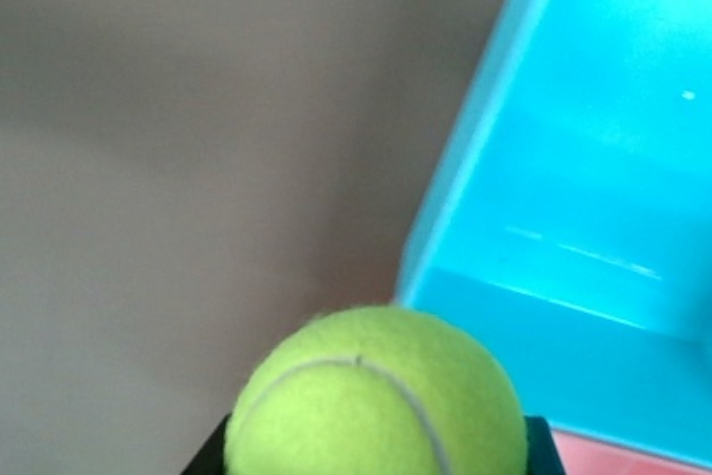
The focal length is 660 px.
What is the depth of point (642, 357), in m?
0.41
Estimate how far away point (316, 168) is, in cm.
37.8
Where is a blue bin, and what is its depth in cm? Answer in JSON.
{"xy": [695, 216], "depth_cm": 39.8}
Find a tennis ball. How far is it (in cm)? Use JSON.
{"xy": [378, 441], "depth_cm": 11.5}
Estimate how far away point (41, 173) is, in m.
0.38
